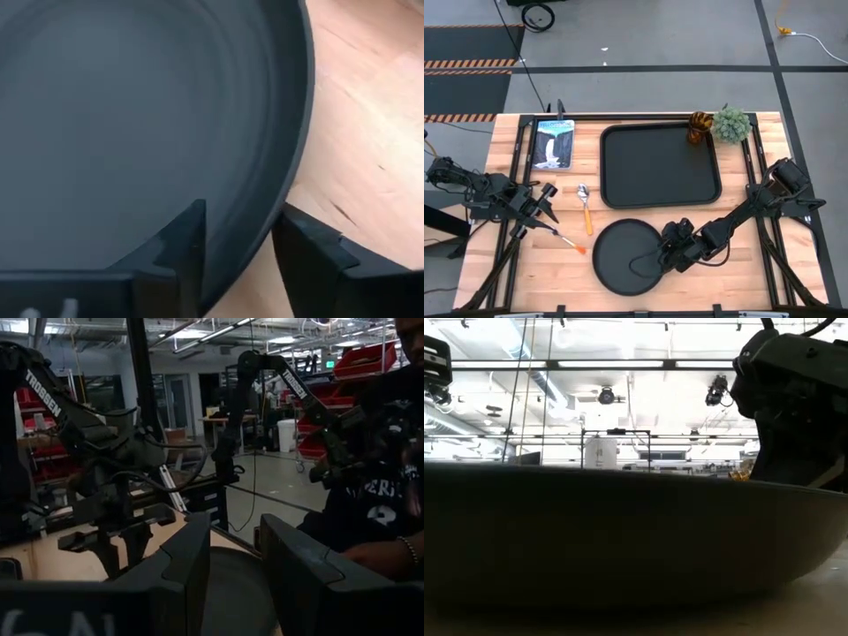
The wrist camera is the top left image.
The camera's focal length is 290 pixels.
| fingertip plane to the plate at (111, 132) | 0.051 metres |
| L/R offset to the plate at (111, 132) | 0.065 metres to the left |
